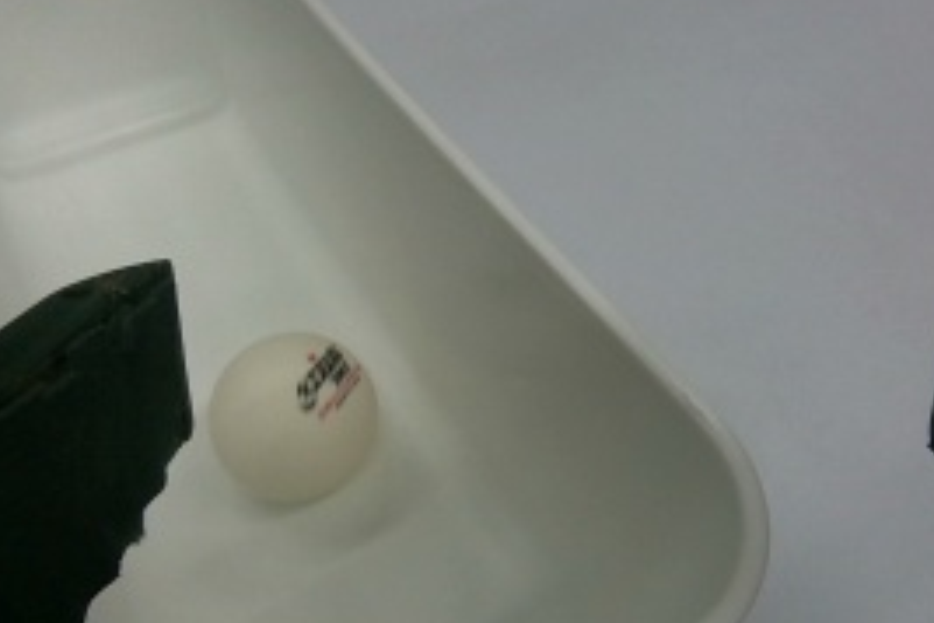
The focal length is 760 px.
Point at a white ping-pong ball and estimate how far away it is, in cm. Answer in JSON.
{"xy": [292, 418], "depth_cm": 17.1}
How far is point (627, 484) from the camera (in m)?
0.134
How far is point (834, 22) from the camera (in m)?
0.357
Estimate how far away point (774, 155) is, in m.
0.292
